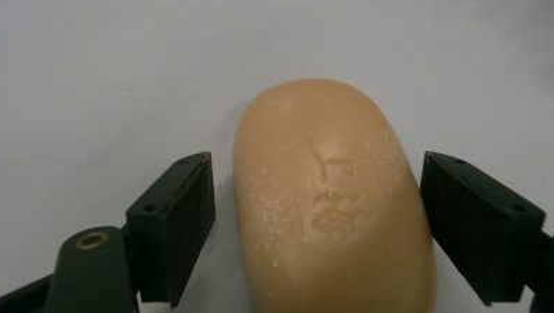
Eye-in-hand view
Find the depth of the point at (364,262). Report lengths in m.
0.081
Find the depth of the point at (192,202). Report lengths in m.
0.078
Find the depth of the point at (336,82). Report lengths in m.
0.114
